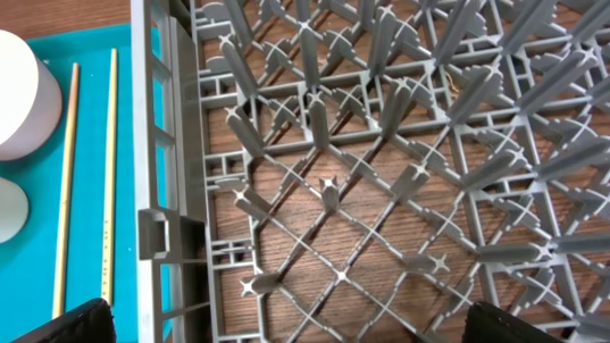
To place the grey dish rack at 476,43 at the chopstick at 67,173, the robot would have to move it horizontally to the left in the image.
The grey dish rack at 476,43 is the target; the vertical direction the chopstick at 67,173 needs to travel in the image is up.
